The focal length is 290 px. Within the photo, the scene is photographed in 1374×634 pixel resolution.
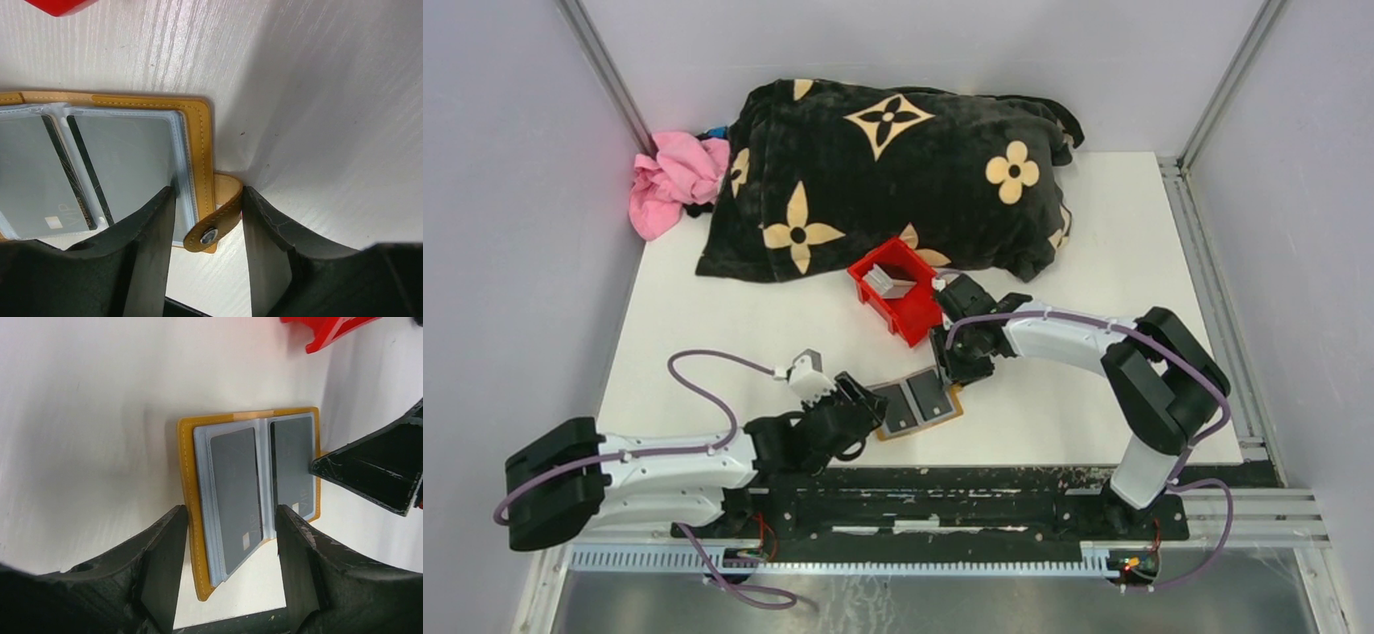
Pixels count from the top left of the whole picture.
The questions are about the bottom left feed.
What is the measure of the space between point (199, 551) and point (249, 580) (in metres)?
0.085

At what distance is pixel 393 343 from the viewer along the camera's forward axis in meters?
0.334

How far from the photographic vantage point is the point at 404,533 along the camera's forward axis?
42.5 cm

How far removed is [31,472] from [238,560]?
0.402ft

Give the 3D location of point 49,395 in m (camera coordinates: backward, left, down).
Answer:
(-0.133, 0.072, -0.036)

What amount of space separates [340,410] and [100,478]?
232 millimetres

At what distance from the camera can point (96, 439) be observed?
0.483ft

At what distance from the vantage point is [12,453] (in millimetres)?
128

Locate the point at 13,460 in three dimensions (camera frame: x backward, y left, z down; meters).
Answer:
(-0.129, 0.084, -0.006)

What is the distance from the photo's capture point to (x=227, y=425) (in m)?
0.170

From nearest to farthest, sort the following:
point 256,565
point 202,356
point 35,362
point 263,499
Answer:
point 35,362, point 202,356, point 263,499, point 256,565

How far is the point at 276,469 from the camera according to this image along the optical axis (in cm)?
21.0

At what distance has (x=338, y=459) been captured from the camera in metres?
0.219

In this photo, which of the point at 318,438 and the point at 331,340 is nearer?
the point at 331,340

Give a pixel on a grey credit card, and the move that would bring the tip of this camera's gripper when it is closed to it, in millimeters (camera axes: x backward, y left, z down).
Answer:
(234, 488), offset (-28, -4, -11)

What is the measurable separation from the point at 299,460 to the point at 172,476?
11.1 centimetres

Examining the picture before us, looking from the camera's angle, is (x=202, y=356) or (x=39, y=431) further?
(x=202, y=356)

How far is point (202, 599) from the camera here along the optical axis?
0.164 metres
